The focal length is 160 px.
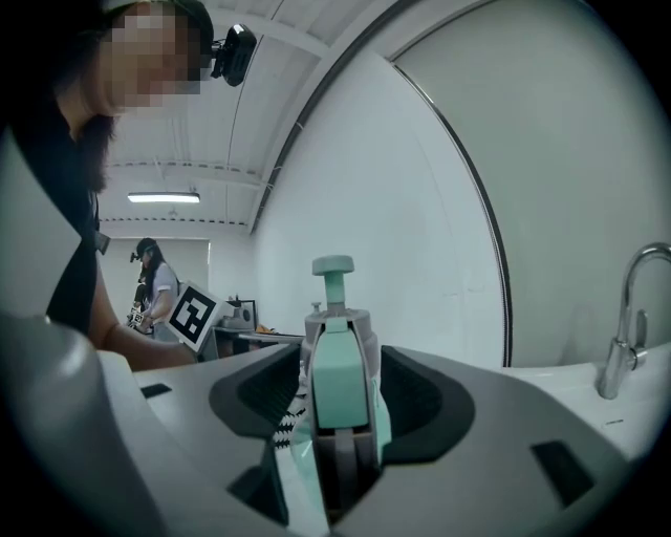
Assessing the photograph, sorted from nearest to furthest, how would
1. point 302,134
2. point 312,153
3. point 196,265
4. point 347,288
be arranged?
1. point 347,288
2. point 312,153
3. point 302,134
4. point 196,265

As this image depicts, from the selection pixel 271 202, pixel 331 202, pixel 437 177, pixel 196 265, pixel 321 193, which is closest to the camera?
pixel 437 177

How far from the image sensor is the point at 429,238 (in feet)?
1.356

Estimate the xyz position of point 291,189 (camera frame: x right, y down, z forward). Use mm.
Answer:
(-440, -768, 1432)

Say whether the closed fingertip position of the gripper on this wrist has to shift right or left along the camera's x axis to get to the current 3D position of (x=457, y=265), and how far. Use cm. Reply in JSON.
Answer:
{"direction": "right", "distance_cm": 31.6}

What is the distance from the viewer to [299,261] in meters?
1.192

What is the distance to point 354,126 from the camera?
67.7cm

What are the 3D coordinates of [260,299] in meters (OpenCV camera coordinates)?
(-1.439, 0.608, 2.787)

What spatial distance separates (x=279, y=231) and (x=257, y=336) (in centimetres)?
172.6

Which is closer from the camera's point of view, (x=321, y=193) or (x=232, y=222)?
(x=321, y=193)

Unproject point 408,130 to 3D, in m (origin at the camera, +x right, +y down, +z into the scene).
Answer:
(0.260, -0.496, 0.437)

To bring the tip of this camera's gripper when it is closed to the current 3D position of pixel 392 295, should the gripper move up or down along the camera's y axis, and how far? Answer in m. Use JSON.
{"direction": "down", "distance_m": 0.042}

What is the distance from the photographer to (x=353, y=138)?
685 mm

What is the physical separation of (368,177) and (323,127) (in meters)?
0.797

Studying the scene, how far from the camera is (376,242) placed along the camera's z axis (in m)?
0.579

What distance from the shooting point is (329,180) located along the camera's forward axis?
86.4 cm

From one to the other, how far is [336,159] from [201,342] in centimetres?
99.4

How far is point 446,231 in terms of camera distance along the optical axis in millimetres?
372

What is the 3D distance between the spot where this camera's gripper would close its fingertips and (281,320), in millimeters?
1702

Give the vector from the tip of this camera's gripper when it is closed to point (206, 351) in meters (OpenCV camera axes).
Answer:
(-0.141, 0.043, 0.029)

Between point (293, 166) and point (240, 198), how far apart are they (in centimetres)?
174.7

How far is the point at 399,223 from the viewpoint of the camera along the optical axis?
1.630 feet

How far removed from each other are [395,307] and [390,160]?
53.9cm

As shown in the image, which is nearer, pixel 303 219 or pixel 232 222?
pixel 303 219

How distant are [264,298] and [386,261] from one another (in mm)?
2332

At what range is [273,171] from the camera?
1.893 meters
